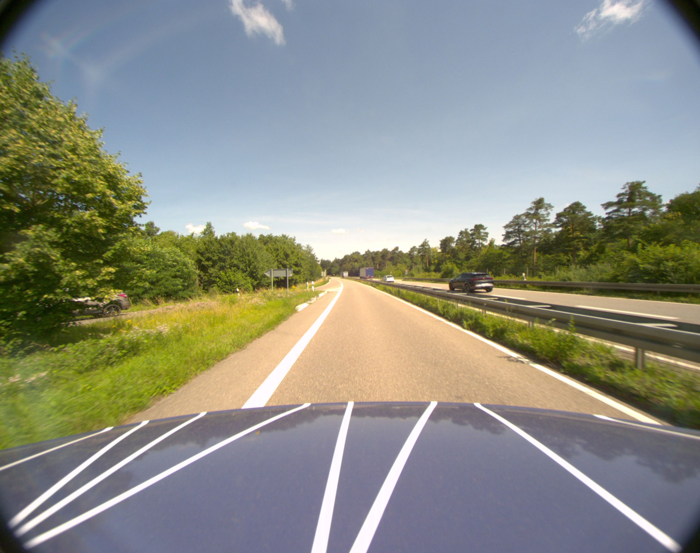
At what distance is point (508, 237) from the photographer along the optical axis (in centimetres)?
6702

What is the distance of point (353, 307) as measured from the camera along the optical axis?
13.2m

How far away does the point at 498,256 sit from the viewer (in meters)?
66.5

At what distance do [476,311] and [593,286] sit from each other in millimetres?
11742

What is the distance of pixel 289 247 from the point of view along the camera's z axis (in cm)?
5320

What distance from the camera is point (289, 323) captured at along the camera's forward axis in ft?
30.6

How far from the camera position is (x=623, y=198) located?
4810 centimetres

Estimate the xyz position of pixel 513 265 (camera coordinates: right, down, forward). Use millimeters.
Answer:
(39404, -3241, 59767)

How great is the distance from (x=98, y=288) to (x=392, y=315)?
879cm

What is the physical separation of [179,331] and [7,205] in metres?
4.38

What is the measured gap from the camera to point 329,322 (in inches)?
356

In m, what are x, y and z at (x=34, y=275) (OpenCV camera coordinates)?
(-6.24, -0.07, 4.84)

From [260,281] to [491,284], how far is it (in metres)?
30.4

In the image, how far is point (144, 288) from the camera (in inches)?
283

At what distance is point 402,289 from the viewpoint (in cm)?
1766

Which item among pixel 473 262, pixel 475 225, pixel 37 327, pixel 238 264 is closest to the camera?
pixel 37 327

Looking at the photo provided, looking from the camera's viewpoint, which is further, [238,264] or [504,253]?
[504,253]

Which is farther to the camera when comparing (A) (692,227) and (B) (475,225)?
(B) (475,225)

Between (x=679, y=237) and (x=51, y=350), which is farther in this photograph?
(x=679, y=237)

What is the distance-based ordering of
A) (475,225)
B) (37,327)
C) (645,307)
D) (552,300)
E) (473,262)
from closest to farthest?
(37,327) < (645,307) < (552,300) < (473,262) < (475,225)

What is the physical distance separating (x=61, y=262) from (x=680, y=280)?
21393mm

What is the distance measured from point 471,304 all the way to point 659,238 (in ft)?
180

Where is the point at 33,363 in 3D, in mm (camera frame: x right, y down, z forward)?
(-6233, 1646, 4827)
